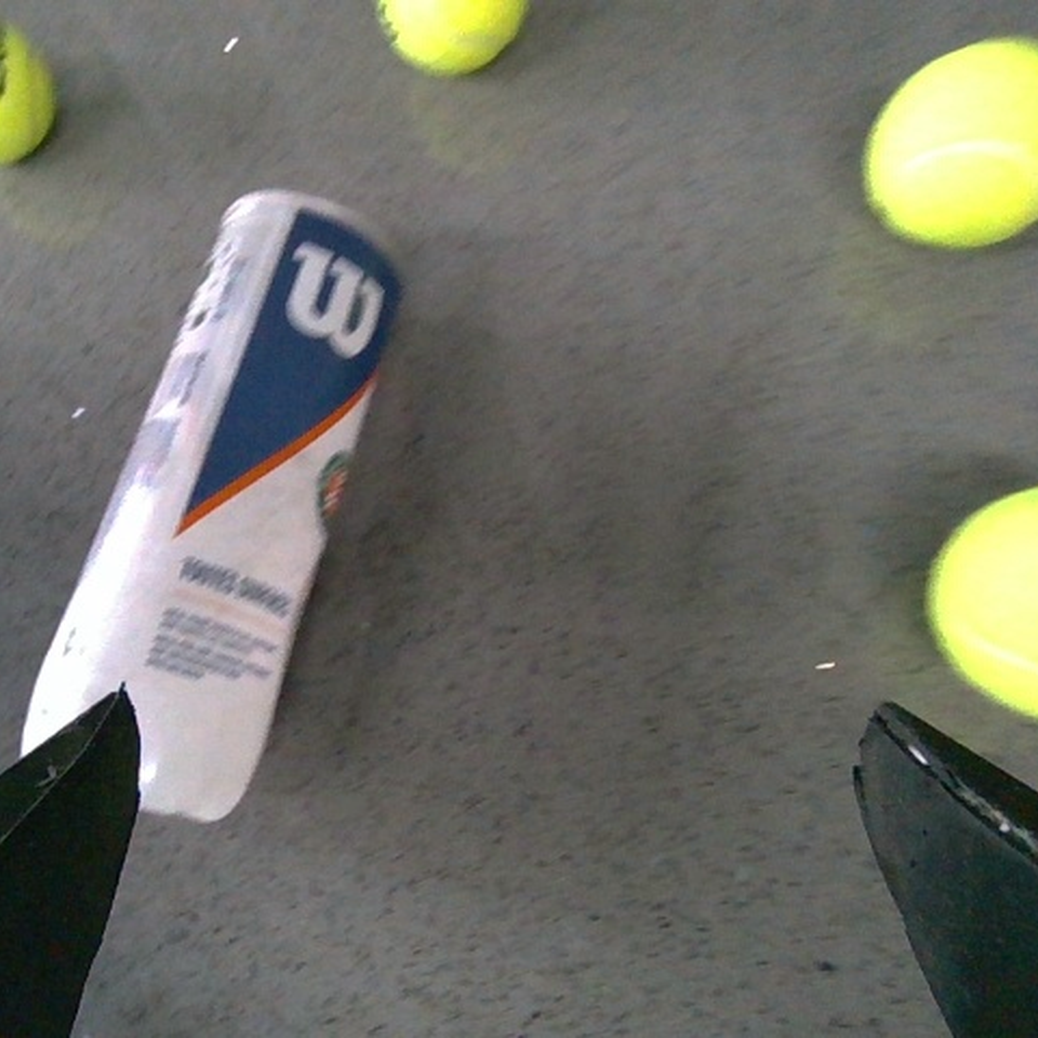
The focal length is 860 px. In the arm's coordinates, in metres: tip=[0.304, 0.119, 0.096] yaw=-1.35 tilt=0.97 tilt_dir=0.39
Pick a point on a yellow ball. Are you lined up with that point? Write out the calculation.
Yellow ball: at (982, 141)
Spot straight below the gripper: (581, 846)
Error right in the picture ≈ 0.148 m
Error up in the picture ≈ 0.213 m
Picture right, in the arm's axes = (cos(yaw), sin(yaw)) = (cos(-1.35), sin(-1.35)) = (0.219, -0.976)
Picture up, in the arm's axes = (-sin(yaw), cos(yaw)) = (0.976, 0.219)
Move = error right × picture right + error up × picture up = 0.148 × (0.219, -0.976) + 0.213 × (0.976, 0.219) = (0.240, -0.098) m
Target = tip + move = (0.304, 0.119) + (0.240, -0.098) = (0.544, 0.021) m
Length of the move = √(0.240² + (-0.098)²) = 0.259 m
Lined up (within 0.02 m)? 0.259 ≥ 0.02, so no
